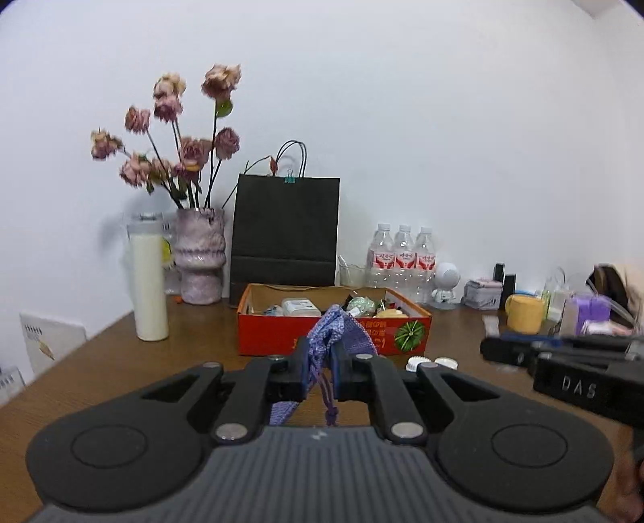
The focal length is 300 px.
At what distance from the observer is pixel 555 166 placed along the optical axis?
0.843 m

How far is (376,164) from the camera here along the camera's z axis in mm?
797

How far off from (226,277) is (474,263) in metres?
0.750

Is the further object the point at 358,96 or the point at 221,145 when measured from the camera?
the point at 358,96

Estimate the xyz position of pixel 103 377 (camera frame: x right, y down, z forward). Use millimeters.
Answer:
(-306, 151, 322)

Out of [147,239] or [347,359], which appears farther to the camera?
[147,239]

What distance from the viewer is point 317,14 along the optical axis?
0.697 meters

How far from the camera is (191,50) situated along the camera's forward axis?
681 millimetres

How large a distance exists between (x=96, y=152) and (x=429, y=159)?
2.922 feet

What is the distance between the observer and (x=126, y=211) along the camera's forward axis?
2.455ft

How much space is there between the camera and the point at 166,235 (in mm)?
718

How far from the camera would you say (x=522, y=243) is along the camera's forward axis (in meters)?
0.878

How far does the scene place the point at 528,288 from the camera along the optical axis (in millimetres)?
910

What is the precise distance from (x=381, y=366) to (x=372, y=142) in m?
0.802

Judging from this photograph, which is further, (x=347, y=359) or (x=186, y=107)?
(x=186, y=107)

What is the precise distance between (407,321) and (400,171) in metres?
0.496

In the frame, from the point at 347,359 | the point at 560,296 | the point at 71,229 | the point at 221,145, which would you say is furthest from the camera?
the point at 71,229

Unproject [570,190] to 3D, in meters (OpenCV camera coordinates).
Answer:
(0.996, -0.320, 0.863)

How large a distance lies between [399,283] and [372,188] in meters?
0.276

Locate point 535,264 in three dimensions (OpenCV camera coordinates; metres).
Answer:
(0.780, -0.020, 0.896)

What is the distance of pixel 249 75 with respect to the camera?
0.719 metres

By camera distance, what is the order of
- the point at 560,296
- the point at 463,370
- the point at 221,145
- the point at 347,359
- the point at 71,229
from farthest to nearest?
1. the point at 71,229
2. the point at 560,296
3. the point at 221,145
4. the point at 463,370
5. the point at 347,359

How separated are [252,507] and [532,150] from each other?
3.951ft
